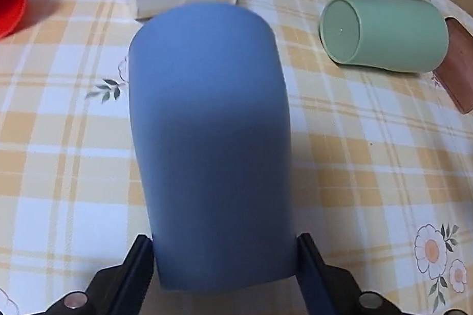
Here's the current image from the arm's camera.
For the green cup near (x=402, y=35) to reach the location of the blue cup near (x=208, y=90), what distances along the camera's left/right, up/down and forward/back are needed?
Left: 0.147 m; down: 0.077 m; back: 0.110 m

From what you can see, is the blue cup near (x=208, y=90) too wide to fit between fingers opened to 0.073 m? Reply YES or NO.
NO

